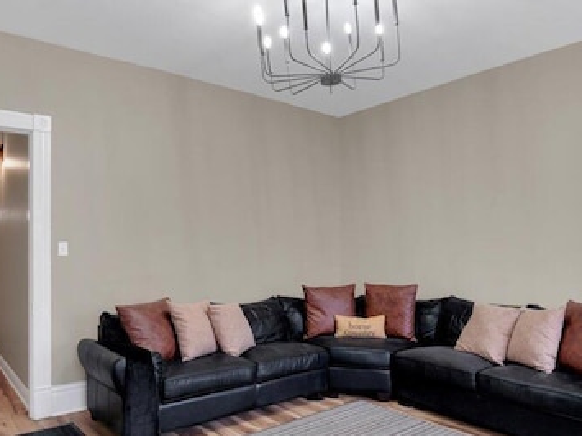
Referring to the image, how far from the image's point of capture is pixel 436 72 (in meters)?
4.56

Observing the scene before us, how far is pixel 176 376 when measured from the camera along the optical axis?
3.25 meters

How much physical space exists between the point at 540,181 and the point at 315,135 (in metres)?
2.62

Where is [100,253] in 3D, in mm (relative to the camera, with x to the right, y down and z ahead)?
(-1627, 310, 4045)

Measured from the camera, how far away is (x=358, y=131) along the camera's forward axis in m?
5.79

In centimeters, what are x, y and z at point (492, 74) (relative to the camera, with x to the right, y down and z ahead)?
(187, -132, 445)

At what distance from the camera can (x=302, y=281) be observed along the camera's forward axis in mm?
5554

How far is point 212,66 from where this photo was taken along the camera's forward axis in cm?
439

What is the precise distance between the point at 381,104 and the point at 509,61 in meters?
1.51

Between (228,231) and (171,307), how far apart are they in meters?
1.24

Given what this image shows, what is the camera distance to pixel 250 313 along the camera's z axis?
447 centimetres

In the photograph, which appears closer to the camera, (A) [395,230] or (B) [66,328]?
(B) [66,328]

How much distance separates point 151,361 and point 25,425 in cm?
133

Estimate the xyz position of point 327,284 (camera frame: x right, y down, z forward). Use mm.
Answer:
(448, 830, 5794)

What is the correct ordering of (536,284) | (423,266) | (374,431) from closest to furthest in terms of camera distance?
(374,431) → (536,284) → (423,266)

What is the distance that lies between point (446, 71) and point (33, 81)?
3576mm

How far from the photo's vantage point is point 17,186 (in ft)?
15.1

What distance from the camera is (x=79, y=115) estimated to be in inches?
158

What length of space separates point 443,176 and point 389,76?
1133 millimetres

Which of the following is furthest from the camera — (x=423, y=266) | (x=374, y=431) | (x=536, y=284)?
(x=423, y=266)

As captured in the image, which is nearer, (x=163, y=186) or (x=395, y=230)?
(x=163, y=186)

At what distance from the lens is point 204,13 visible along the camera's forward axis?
11.2ft

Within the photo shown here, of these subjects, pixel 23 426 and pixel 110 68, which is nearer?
pixel 23 426
